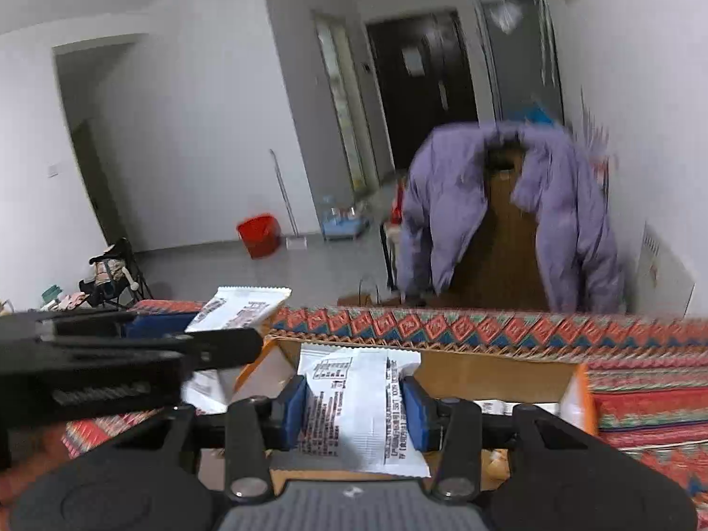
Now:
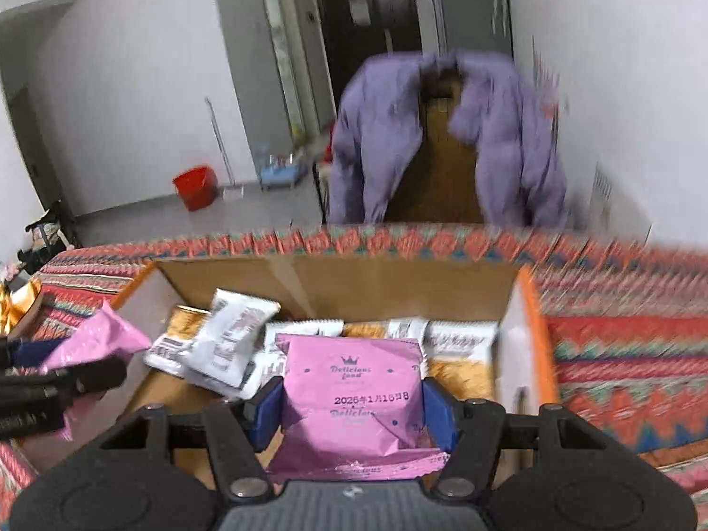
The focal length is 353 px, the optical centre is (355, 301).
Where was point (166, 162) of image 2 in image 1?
[229, 207]
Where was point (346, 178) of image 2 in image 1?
[415, 242]
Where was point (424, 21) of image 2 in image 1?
[476, 71]
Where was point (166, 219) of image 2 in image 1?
[229, 264]
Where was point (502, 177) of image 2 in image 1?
[560, 245]
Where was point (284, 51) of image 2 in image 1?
[343, 101]
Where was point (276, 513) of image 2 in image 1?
on the gripper
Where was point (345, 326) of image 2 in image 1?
hidden
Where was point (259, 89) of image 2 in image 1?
[321, 141]
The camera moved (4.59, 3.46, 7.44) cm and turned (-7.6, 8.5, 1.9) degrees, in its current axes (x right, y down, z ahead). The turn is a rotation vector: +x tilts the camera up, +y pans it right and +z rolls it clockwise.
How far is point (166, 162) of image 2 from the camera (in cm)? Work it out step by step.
Same point in image 1: (229, 207)
Lens distortion: too large to triangulate
Estimated depth ≈ 258.6 cm
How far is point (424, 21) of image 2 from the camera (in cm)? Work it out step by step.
Same point in image 1: (476, 71)
Lens distortion: too large to triangulate
Estimated depth ≈ 311.0 cm
